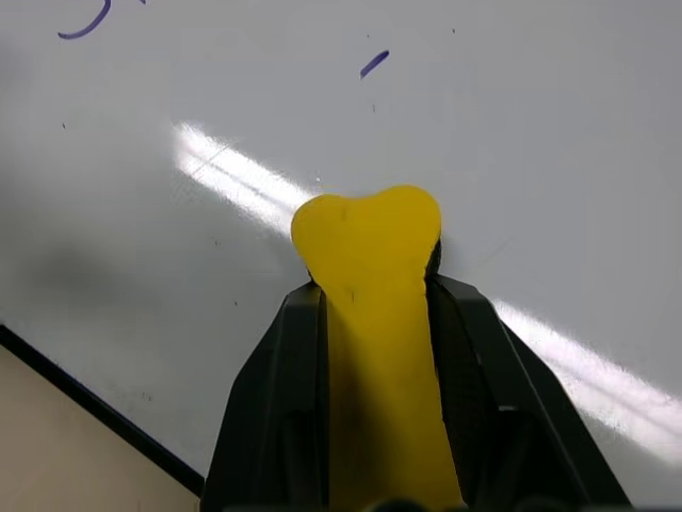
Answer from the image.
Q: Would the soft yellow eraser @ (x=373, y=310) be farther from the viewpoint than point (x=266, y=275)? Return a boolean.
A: False
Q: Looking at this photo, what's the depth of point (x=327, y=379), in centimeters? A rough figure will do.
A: 8 centimeters
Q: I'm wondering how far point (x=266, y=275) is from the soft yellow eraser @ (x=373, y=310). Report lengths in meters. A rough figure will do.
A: 0.04 meters
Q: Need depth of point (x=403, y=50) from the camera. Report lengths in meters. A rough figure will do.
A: 0.12 meters
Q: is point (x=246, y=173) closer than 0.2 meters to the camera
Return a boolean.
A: True
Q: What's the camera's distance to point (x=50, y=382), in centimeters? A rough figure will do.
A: 11 centimeters
